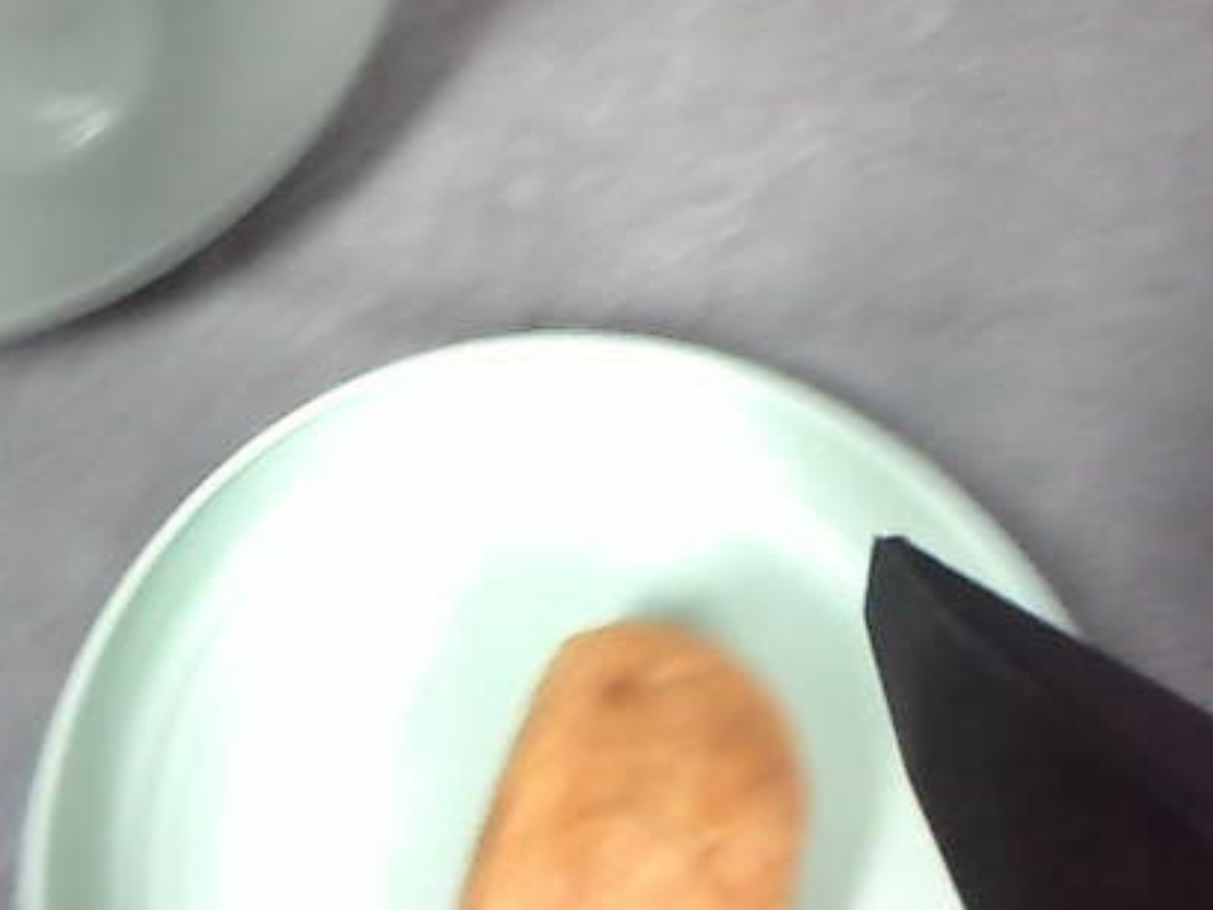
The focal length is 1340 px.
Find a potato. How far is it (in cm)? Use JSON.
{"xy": [642, 834], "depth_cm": 21.2}
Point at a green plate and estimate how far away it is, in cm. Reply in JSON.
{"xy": [292, 701], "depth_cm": 28.3}
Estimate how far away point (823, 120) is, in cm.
32.5
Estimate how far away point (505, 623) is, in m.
0.283
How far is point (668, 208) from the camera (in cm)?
32.2
